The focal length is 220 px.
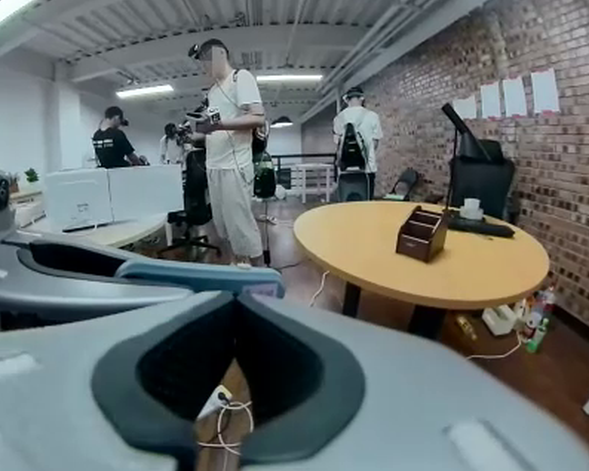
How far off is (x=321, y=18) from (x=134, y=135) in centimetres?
444.1

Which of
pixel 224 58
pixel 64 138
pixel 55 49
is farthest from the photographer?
pixel 64 138

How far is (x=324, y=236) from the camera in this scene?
2.783 ft

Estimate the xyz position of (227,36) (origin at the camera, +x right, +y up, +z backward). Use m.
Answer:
(-0.834, 2.875, -2.319)

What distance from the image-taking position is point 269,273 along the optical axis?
14.8cm

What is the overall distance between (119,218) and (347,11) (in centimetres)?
364.3

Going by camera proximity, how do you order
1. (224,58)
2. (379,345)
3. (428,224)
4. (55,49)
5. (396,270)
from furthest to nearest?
(55,49), (224,58), (428,224), (396,270), (379,345)

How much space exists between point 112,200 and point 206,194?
1171 millimetres

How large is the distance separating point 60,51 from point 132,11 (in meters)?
1.717

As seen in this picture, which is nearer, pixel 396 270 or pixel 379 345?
pixel 379 345

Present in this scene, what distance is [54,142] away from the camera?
2185 millimetres

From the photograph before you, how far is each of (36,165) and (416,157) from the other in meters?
5.858

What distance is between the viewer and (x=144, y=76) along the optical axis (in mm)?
3060

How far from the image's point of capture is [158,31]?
196.6 centimetres

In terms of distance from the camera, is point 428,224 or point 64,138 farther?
point 64,138

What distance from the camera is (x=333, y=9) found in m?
2.119

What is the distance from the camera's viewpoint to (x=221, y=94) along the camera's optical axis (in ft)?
4.069

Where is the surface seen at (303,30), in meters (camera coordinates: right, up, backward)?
(0.309, 2.950, -2.468)

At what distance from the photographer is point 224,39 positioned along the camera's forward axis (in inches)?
91.79

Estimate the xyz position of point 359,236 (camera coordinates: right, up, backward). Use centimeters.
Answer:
(24.1, -0.6, -85.3)

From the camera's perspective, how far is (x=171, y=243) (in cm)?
231.8

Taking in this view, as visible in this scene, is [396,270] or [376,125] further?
[376,125]

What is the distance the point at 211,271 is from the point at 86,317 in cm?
6.8
